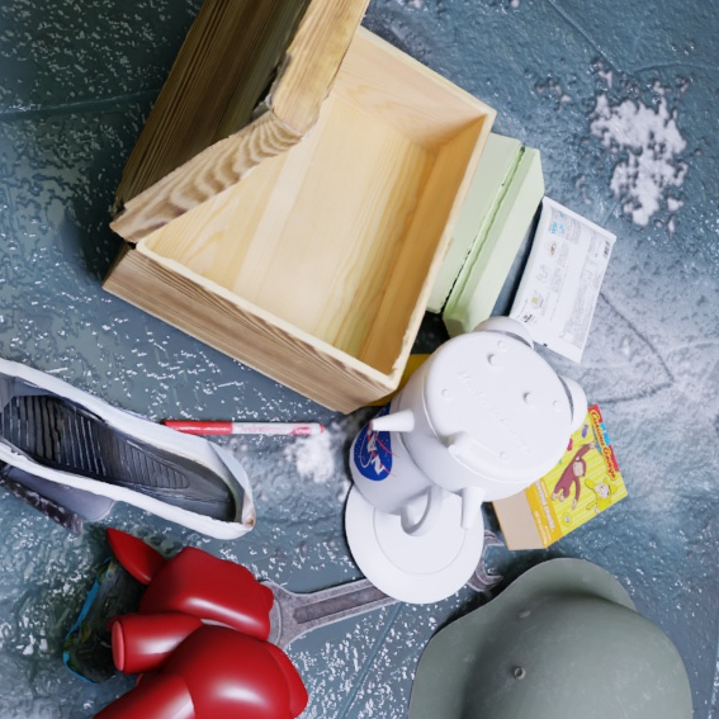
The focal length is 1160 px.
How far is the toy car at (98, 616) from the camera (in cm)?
89.2
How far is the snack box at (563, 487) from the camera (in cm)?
103.4
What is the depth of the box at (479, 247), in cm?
104.7
